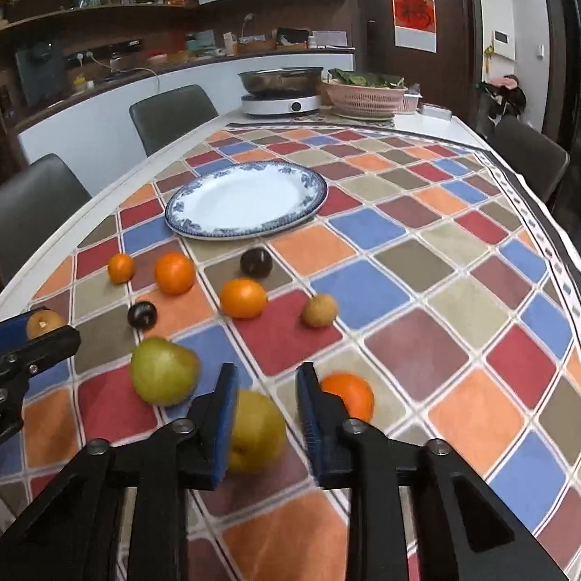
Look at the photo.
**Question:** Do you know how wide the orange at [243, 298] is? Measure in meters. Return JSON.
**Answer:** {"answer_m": 0.04}

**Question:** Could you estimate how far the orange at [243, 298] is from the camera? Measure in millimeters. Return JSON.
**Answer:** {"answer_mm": 223}

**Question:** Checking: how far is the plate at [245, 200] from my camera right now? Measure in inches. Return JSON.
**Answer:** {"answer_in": 15}

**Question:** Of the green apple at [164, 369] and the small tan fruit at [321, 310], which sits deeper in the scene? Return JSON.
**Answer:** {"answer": "small tan fruit"}

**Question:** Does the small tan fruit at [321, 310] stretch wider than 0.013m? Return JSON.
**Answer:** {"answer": true}

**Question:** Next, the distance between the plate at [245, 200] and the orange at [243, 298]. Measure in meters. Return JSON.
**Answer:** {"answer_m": 0.20}

